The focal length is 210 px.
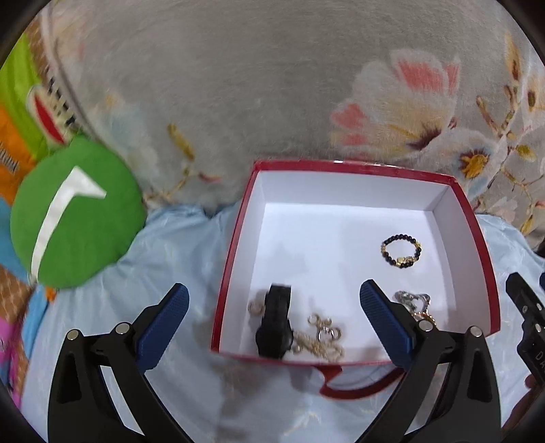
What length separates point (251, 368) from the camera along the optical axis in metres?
0.204

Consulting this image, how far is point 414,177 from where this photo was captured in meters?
0.261

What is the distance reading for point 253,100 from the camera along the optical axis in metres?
0.228

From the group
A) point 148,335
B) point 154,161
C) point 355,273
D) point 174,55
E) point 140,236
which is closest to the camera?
point 148,335

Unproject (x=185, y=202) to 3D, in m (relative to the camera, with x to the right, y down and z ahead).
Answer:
(-0.174, -0.038, 0.395)

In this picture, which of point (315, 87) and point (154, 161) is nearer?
point (315, 87)

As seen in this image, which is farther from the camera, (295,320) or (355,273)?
(355,273)

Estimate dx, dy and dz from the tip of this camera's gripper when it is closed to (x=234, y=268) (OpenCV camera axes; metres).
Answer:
(-0.040, 0.016, 0.086)

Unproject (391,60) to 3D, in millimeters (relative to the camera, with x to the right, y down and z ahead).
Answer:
(130, -176, 150)

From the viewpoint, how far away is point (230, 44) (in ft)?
0.549

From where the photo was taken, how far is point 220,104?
232 mm

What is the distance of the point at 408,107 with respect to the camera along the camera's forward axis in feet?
0.627

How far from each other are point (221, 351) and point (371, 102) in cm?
30.7

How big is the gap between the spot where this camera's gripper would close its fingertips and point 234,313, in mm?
111

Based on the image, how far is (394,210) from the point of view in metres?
0.319

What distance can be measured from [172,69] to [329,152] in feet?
0.796

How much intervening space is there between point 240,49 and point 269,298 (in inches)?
10.81

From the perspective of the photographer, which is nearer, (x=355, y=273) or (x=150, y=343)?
(x=150, y=343)

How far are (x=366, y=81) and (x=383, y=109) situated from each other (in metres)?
0.042

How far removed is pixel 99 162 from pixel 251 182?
331 millimetres

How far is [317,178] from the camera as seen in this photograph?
29.8 centimetres

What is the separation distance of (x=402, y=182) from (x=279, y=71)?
0.776 feet

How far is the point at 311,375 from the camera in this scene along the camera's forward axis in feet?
0.636

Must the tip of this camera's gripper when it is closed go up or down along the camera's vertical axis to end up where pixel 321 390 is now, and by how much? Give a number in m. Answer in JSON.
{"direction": "down", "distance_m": 0.123}

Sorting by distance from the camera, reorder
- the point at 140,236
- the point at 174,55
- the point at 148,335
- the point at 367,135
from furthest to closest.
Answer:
the point at 140,236 > the point at 367,135 > the point at 174,55 > the point at 148,335

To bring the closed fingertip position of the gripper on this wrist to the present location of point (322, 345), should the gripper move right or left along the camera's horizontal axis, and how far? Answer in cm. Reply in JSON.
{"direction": "right", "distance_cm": 6.0}

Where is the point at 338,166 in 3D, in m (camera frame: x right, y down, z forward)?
(0.092, -0.077, 0.276)
